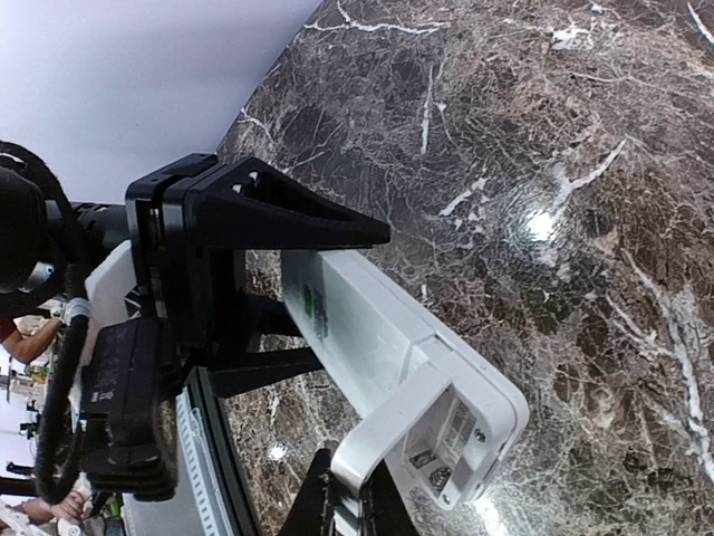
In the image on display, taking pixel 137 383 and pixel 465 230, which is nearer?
pixel 137 383

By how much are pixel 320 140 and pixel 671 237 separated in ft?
1.03

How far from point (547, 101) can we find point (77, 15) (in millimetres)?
590

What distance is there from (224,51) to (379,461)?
581 mm

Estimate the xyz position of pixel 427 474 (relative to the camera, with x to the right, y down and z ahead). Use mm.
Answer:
(26, 66, 110)

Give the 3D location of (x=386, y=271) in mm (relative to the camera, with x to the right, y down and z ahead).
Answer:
(29, 2, 272)

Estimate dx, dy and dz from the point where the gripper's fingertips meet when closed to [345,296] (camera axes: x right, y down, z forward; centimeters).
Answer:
(-0.1, -4.3, 3.8)

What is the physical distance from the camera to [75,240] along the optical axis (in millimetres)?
147

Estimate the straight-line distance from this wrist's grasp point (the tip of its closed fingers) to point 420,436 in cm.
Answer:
2.7

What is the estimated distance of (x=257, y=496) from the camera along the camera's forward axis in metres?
0.31

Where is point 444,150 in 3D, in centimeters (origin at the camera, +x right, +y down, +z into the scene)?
(7.0, -8.5, 25.9)

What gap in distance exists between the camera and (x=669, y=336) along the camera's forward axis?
135 mm

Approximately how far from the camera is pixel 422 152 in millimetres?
273

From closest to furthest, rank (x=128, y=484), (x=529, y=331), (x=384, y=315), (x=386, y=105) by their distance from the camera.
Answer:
(x=128, y=484), (x=384, y=315), (x=529, y=331), (x=386, y=105)

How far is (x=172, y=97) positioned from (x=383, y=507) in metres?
0.61

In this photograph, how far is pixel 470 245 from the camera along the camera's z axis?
0.751 feet

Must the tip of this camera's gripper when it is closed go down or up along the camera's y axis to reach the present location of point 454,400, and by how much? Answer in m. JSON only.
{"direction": "up", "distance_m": 0.018}

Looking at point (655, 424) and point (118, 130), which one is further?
point (118, 130)

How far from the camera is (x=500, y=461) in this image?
9.0 centimetres

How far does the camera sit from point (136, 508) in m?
0.53

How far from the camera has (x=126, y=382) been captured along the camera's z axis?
87 millimetres

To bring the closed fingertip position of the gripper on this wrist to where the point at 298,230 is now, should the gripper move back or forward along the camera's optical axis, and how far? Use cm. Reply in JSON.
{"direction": "forward", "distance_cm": 4.7}

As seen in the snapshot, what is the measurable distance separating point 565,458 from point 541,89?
0.22 m

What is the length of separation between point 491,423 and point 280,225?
97 mm

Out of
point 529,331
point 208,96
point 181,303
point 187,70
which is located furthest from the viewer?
point 208,96

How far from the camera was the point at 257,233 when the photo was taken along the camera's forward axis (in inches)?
5.40

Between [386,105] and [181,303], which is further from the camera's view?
[386,105]
